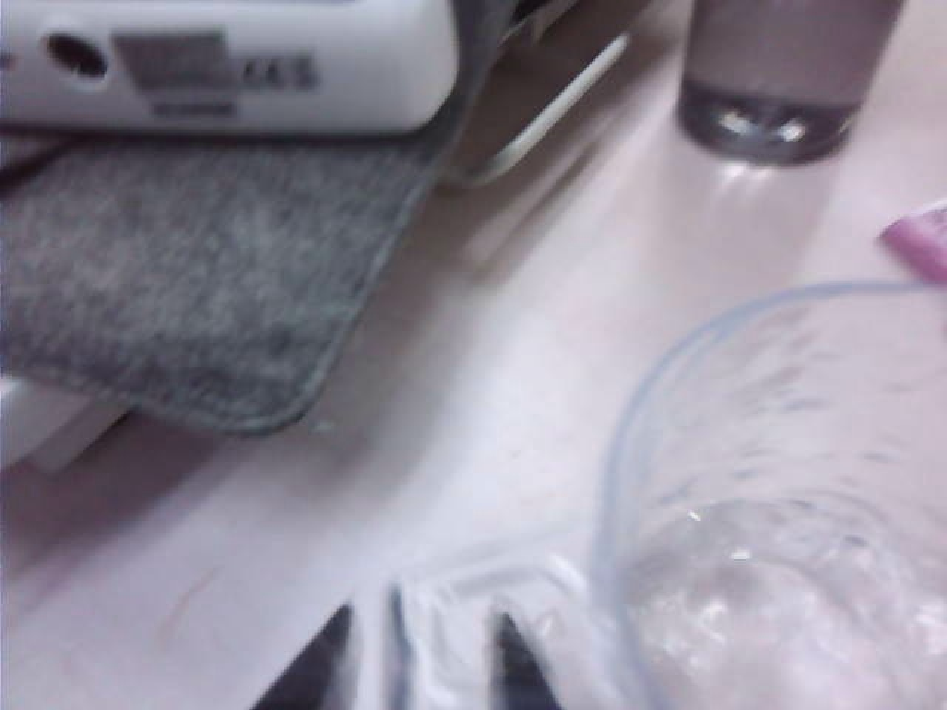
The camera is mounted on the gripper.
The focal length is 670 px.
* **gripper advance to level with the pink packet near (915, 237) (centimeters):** 15.3
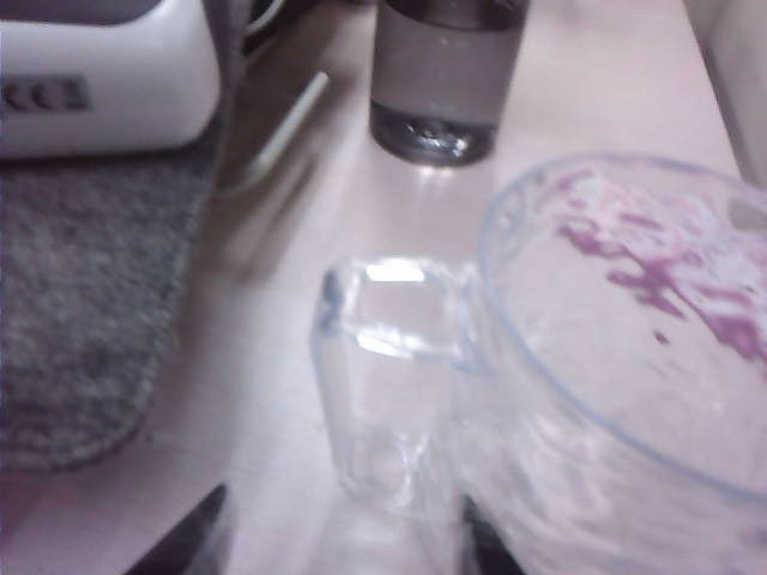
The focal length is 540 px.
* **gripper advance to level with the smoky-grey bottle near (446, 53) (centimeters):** 19.8
